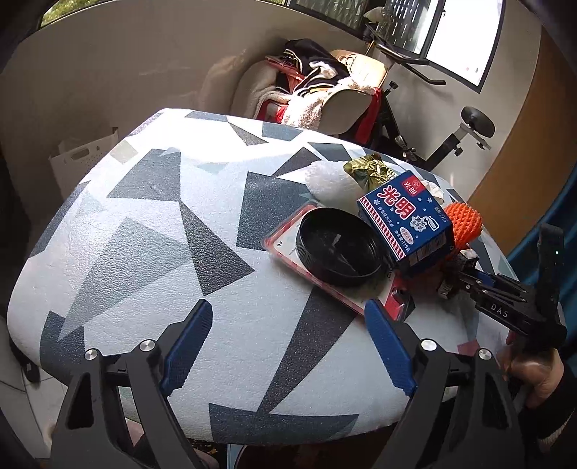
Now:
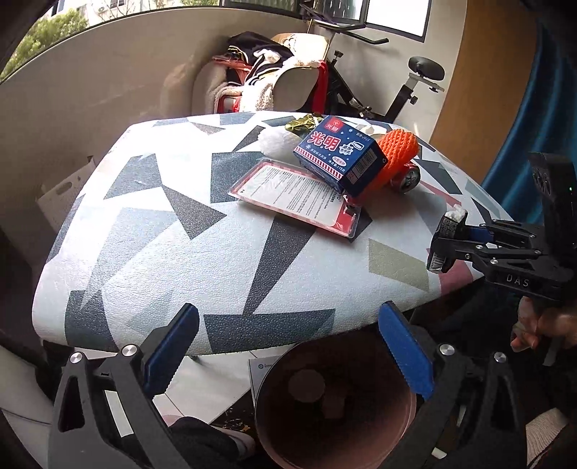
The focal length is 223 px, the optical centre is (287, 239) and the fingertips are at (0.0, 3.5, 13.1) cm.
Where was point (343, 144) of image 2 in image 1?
[417, 215]
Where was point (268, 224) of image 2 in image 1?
[303, 296]
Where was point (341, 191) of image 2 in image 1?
[394, 268]
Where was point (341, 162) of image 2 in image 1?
[408, 238]
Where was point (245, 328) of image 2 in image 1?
[256, 427]
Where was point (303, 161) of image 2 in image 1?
[364, 219]
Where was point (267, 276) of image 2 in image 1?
[293, 369]
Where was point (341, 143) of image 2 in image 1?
[415, 212]
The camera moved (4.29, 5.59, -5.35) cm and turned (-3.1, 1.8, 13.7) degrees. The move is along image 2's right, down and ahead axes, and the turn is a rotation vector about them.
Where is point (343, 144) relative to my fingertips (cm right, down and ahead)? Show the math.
Match in image 1: (417, 215)
Lens distortion: too large to triangulate
Estimated depth ≈ 26.3 cm
Right of the camera ≈ 7.3 cm
Down from the camera ≈ -12.3 cm
From the fingertips = (right, down, depth) - fingertips = (7.3, -12.3, 26.3) - (0.0, 3.5, 13.1) = (7.3, -15.8, 13.2) cm
Is that point where the fingertips would close? no
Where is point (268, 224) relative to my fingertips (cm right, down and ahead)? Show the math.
Match in image 1: (303, 296)
Lens distortion: small
With the camera's turn undone = (303, 296) rotated by (3.1, -1.8, -13.7) degrees = (307, 279)
Shift in y = 279 - 224 = 55 px
Pixels from centre = 279 - 239 = 40 px
Depth = (focal length * move down - pixels from centre * move ahead) / shift = (223 * 5.59 - 40 * (-5.35)) / 55 = (1246.57 - (-214)) / 55 = 1460.57 / 55 = 26.6 cm
Right of the camera = (x - centre x) * depth / focal length = (268 - 287) * 26.6 / 223 = -2.3 cm
Down from the camera = (y - centre y) * depth / focal length = (224 - 239) * 26.6 / 223 = -1.8 cm
From the fingertips = (right, down, depth) - fingertips = (-2.3, -1.8, 26.6) - (0.0, 3.5, 13.1) = (-2.3, -5.3, 13.5) cm
Is that point where the fingertips would close? no
